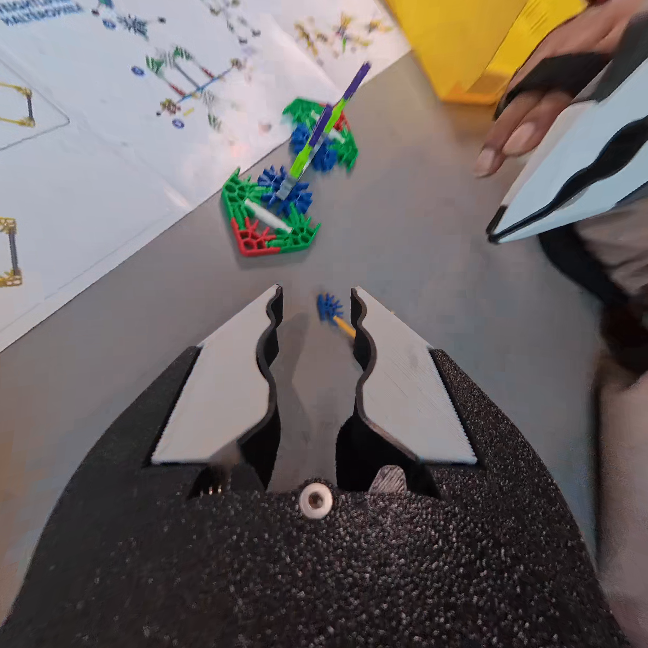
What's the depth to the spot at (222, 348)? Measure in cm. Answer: 9.4 centimetres
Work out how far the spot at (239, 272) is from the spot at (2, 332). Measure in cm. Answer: 10.3 centimetres
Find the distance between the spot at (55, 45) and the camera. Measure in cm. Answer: 15.1 centimetres
